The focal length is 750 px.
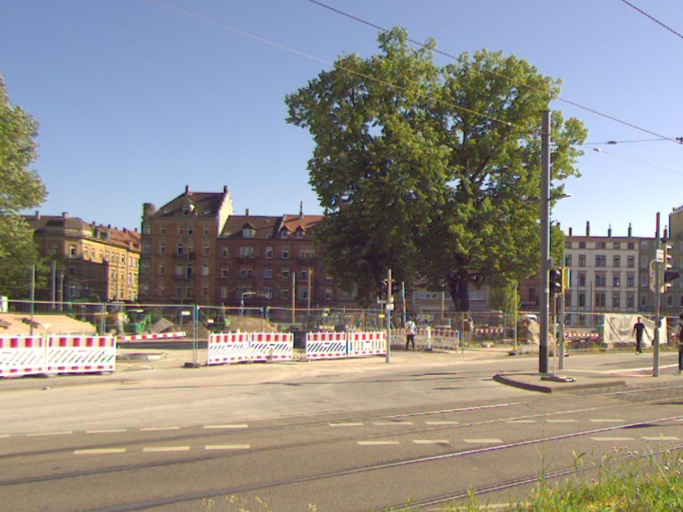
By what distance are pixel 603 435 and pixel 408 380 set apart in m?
8.66

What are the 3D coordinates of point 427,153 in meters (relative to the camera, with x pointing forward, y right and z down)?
(48.95, 5.73, -6.39)

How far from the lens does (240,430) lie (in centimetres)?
968

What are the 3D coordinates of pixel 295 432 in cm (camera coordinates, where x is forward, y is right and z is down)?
(956, -55, 214)

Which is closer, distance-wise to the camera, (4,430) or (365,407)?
(4,430)

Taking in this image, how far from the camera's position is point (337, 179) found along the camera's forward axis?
5151 centimetres

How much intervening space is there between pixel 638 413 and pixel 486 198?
37944 mm

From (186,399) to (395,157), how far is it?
43.8m

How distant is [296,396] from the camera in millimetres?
13805

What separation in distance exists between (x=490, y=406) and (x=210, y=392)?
5649 mm

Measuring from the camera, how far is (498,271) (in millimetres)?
59380

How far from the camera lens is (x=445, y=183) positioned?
177 feet

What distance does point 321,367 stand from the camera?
2270cm

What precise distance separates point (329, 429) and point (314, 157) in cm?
4789

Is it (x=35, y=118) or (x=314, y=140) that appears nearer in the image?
(x=35, y=118)

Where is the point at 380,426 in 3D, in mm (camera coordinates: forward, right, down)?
(10147, 543, 2224)

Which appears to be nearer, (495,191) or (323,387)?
(323,387)

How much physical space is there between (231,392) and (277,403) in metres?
2.34

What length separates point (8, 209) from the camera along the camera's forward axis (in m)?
47.2

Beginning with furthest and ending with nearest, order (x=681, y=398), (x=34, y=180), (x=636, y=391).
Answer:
(x=34, y=180)
(x=636, y=391)
(x=681, y=398)

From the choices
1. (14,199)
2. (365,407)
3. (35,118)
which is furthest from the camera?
(14,199)

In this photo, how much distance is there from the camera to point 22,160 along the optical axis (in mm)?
44044

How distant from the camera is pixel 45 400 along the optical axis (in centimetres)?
1382
